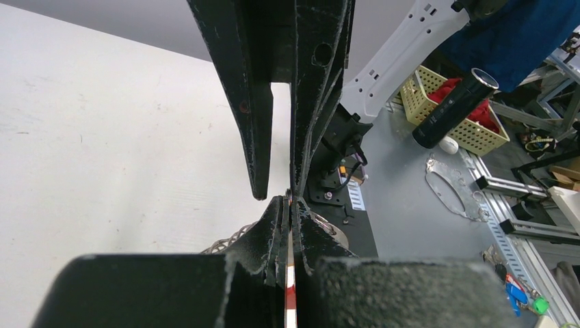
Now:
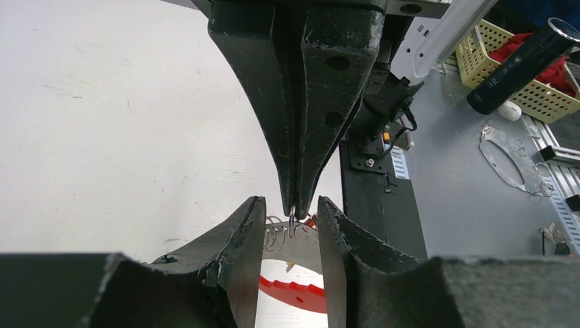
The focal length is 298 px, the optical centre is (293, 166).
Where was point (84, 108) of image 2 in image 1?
[30, 145]
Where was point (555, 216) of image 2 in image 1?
[492, 240]
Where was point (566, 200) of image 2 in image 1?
[500, 224]
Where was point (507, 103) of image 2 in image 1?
[446, 138]
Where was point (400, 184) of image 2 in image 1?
[357, 215]
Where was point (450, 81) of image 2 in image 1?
[397, 118]
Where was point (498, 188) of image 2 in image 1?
[444, 215]
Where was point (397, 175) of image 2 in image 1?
[354, 206]
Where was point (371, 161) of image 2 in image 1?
[329, 194]
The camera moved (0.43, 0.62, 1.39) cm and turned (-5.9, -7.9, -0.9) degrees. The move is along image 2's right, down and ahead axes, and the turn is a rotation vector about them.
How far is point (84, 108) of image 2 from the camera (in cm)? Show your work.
Match in image 1: (30, 145)
Lens distortion: small
Corrected for the turn = (30, 145) rotated by (5.9, 7.9, 0.9) degrees = (93, 114)
Disparity in x = 93 - 84 = 9 px, too small to triangulate
Estimated depth ~ 42.8 cm
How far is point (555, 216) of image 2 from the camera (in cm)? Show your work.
Match in image 1: (492, 240)
Lens distortion: small
Corrected for the turn = (492, 240) rotated by (5.9, 7.9, 0.9) degrees = (551, 218)
Disparity in x = 551 - 555 = -4 px, too small to triangulate
Estimated depth ~ 58.8 cm
